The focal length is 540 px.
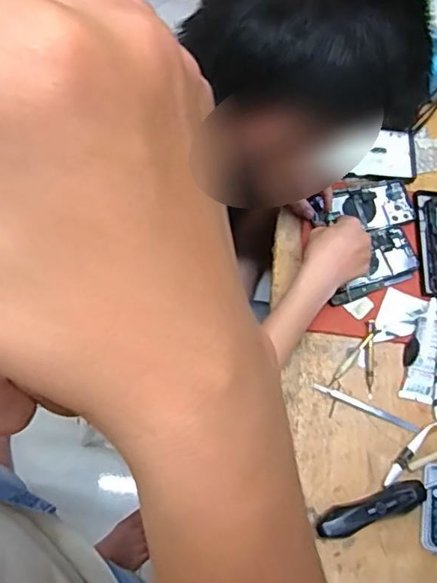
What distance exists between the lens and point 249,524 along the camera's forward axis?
145mm

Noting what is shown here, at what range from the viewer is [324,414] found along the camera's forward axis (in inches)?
28.07

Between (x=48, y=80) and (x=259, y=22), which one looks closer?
(x=48, y=80)

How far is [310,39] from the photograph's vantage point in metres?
0.434

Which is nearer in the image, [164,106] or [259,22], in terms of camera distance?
[164,106]

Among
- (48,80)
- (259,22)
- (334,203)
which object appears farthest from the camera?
(334,203)

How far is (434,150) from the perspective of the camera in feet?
2.817

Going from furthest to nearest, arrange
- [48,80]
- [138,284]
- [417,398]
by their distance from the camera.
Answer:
[417,398]
[138,284]
[48,80]

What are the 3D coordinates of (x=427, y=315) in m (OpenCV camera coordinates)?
(0.281, 0.032, 0.732)

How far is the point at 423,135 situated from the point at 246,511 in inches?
33.56

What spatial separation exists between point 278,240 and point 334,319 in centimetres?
14.3

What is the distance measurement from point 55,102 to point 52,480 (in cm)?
136.9

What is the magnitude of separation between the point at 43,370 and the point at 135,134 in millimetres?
55

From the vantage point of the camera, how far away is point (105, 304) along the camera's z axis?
4.54 inches

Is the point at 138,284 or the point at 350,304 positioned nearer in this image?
the point at 138,284

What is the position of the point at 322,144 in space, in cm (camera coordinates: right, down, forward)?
(10.2, -14.3, 52.7)

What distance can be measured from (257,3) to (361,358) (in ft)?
1.538

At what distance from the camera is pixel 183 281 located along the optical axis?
124 mm

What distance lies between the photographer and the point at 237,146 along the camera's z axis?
1.764ft

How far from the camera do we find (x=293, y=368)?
735 mm

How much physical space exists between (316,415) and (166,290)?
62.9 cm

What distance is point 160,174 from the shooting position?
11.5 cm

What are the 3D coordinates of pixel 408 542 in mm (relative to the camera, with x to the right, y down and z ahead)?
(227, 300, 659)
